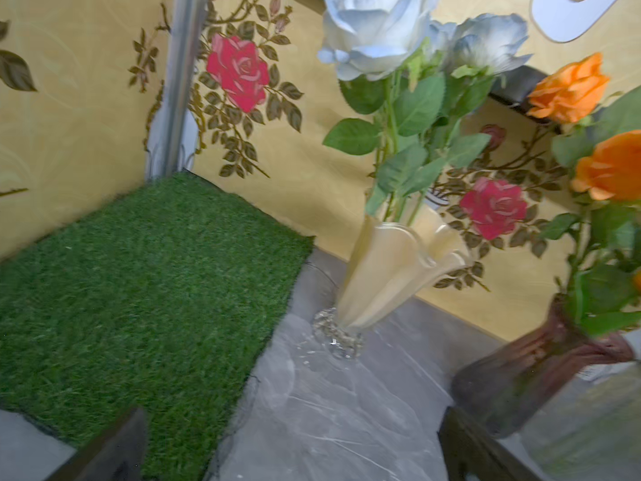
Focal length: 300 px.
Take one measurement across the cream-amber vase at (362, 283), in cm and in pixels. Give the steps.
Physical size: about 24.5 cm
Endpoints: (313, 324), (442, 220)
Size in the image = sqrt((442 - 313)^2 + (324 - 220)^2) = 166 px
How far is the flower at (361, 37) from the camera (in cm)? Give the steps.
Physical size: about 6.2 cm
Endpoints: (324, 37), (424, 37)
Size in the image = 424 - 324 = 100 px
Depth = focal length * physical size / size in the image = 300 * 6.2 / 100 = 18.6 cm
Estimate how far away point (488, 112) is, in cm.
51.7
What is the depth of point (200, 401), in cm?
33.1
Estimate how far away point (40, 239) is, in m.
0.418
